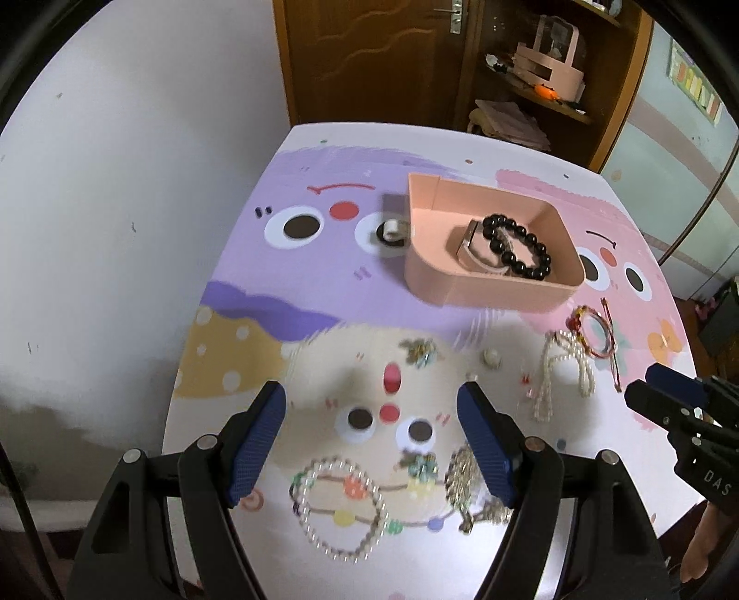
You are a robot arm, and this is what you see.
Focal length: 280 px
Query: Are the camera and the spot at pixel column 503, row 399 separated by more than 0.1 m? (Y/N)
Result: Y.
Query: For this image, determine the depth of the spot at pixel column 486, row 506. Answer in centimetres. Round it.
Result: 16 cm.
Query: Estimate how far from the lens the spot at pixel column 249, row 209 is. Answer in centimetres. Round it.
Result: 31 cm.
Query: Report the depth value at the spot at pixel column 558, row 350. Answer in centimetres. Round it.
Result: 23 cm.
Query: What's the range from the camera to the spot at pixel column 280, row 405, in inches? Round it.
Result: 4 in.
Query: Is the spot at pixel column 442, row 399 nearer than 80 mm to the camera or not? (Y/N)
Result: N.
